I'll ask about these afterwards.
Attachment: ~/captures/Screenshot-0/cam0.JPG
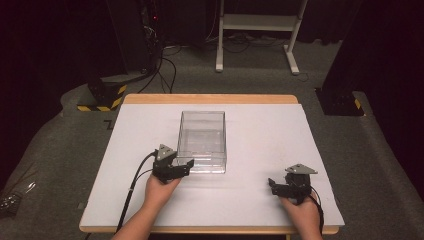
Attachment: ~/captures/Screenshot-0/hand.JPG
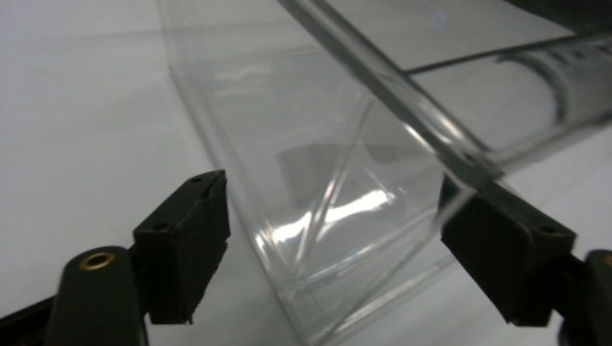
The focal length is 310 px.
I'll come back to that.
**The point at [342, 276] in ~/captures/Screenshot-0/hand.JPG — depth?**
Maybe 0.134 m.

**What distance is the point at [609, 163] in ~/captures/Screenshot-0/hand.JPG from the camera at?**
The camera is 0.232 m from the point at [609, 163] in ~/captures/Screenshot-0/hand.JPG.

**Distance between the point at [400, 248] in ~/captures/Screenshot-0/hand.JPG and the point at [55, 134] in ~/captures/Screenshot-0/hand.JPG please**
Estimated: 0.188 m.

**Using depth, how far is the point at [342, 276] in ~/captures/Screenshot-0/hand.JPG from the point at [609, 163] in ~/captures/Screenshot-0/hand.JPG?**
I'd say 0.238 m.

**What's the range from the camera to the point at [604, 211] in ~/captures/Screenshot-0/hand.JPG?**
Approximately 0.200 m.

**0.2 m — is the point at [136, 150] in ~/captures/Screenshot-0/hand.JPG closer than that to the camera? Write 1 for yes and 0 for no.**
1

